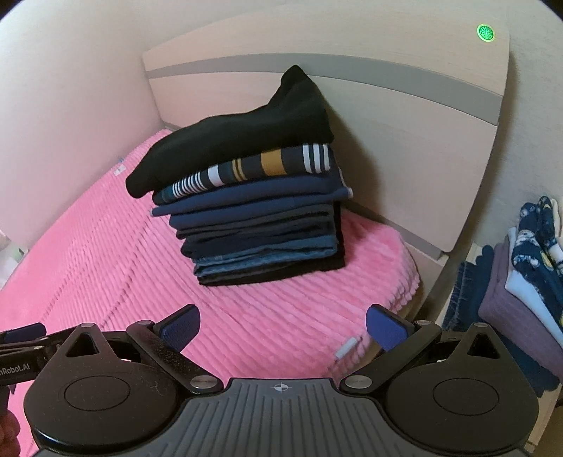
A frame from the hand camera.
Query: Could you figure out which of the surface at (x=401, y=413) and the surface at (x=295, y=352) is farther away? Use a full sentence.
Result: Seen from the camera, of the surface at (x=401, y=413) and the surface at (x=295, y=352) the further one is the surface at (x=295, y=352).
Query: Could you figure out which of the surface at (x=318, y=265) and the surface at (x=193, y=134) is farther away? Use a full sentence.
Result: Seen from the camera, of the surface at (x=318, y=265) and the surface at (x=193, y=134) the further one is the surface at (x=318, y=265).
Query: Could you figure out which of the surface at (x=448, y=417) and the surface at (x=419, y=221) is farther away? Use a full sentence.
Result: Seen from the camera, of the surface at (x=448, y=417) and the surface at (x=419, y=221) the further one is the surface at (x=419, y=221).
